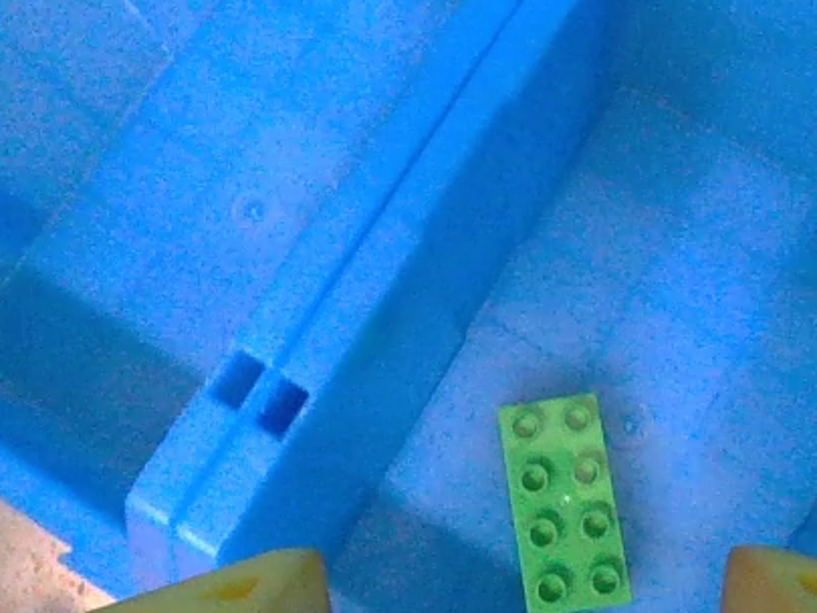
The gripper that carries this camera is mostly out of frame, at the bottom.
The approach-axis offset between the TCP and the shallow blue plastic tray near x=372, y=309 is 0.078 m.
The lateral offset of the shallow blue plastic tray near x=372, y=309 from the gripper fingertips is 0.031 m left.
